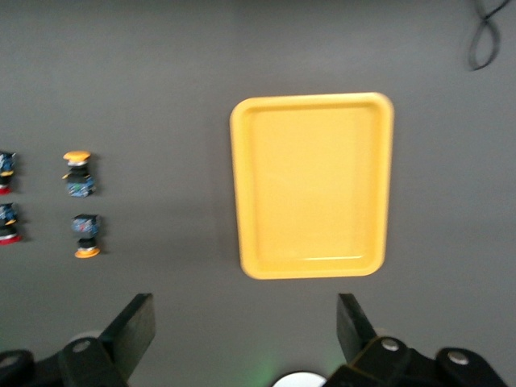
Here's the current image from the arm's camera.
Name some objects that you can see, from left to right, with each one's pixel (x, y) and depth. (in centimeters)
1. small toy figure: [6, 160]; 56.1 cm
2. small toy figure: [9, 235]; 59.7 cm
3. small toy figure: [80, 183]; 56.2 cm
4. small toy figure: [85, 227]; 58.5 cm
5. yellow plastic tray: [312, 173]; 56.9 cm

